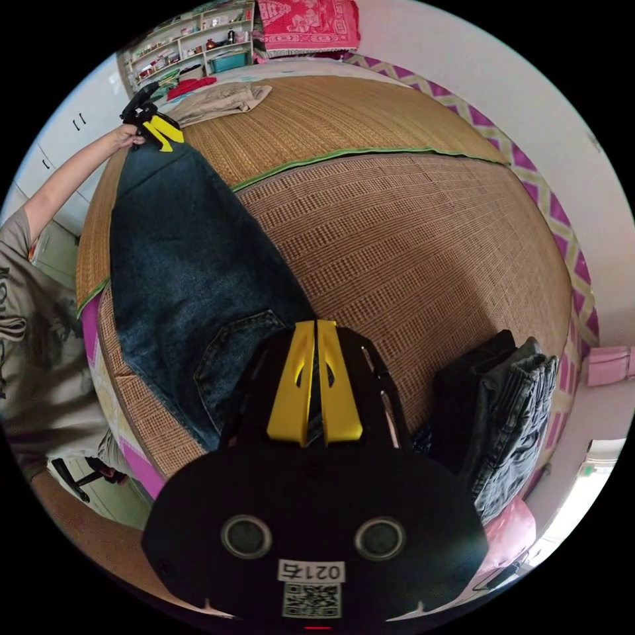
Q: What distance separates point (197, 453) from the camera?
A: Roughly 24.1 centimeters.
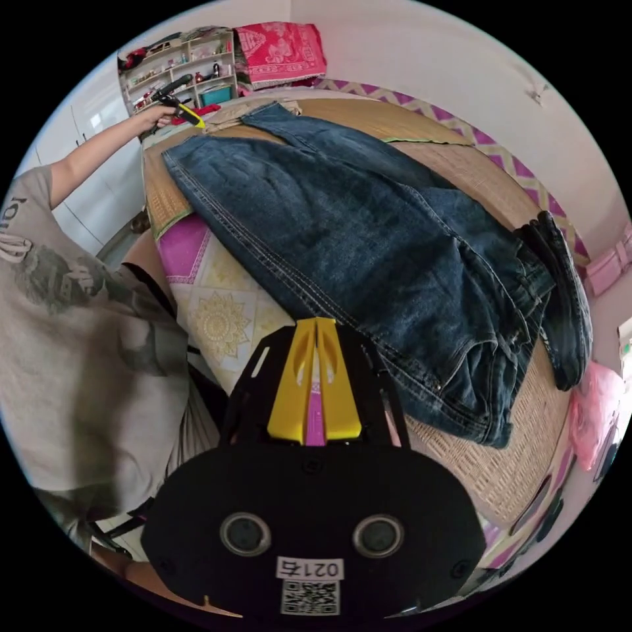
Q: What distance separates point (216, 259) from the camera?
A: Roughly 33.4 centimeters.
